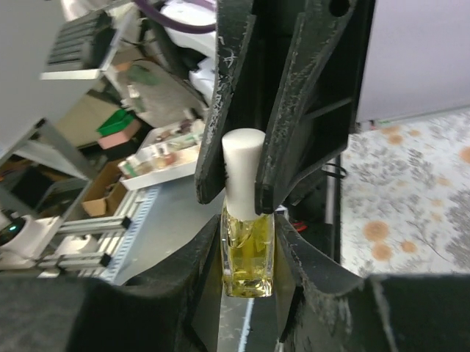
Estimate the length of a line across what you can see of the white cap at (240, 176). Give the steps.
Real size ≈ 3.2 cm
Endpoints: (237, 218), (244, 128)
Size in the image = sqrt((244 - 237)^2 + (218 - 128)^2) = 90 px
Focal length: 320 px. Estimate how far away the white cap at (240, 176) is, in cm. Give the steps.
Distance from the camera = focal length * real size / size in the image = 320 * 3.2 / 90 = 11.4 cm
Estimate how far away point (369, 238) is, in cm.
51.0
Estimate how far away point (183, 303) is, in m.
0.06
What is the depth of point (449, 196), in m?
0.51
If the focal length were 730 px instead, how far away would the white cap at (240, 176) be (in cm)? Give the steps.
Distance from the camera = focal length * real size / size in the image = 730 * 3.2 / 90 = 26.0 cm
